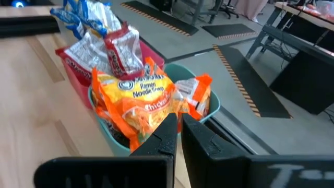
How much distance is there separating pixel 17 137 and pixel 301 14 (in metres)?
2.677

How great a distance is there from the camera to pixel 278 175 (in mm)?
37

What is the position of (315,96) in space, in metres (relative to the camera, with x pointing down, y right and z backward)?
(0.025, 1.645, -1.873)

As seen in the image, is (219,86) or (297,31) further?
(297,31)

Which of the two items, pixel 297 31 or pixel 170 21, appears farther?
pixel 170 21

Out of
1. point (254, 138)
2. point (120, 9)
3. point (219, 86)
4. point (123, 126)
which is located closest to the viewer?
point (123, 126)

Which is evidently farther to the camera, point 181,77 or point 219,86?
point 219,86

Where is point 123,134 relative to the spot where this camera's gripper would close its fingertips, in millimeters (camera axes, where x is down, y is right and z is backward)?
(34, -66, -115)

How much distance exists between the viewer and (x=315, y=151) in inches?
60.89

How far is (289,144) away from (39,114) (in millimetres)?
1873

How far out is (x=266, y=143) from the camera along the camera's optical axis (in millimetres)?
1492

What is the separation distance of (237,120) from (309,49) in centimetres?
112.8

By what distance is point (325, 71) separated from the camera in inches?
68.13

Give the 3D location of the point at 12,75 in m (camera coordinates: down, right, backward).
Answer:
(-0.037, -0.308, -0.342)

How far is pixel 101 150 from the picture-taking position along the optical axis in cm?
27.7

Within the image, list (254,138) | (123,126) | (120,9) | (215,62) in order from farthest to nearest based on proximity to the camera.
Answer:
(120,9) → (215,62) → (254,138) → (123,126)

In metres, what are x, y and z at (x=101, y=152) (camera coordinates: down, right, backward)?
(0.094, -0.105, -0.275)

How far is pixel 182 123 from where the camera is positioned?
3.79 inches

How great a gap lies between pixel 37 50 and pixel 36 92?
146mm

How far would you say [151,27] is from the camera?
8.947 ft

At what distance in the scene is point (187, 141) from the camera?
0.289 ft

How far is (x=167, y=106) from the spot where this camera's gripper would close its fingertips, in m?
0.162

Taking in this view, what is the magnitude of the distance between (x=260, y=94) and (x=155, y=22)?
2.003 metres

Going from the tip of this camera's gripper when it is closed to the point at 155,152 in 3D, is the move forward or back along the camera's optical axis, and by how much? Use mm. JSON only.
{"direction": "back", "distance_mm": 48}

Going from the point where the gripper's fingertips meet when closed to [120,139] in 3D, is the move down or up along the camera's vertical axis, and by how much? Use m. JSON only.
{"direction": "down", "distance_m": 0.041}

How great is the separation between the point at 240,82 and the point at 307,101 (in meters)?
0.757

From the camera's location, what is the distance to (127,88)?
243 mm
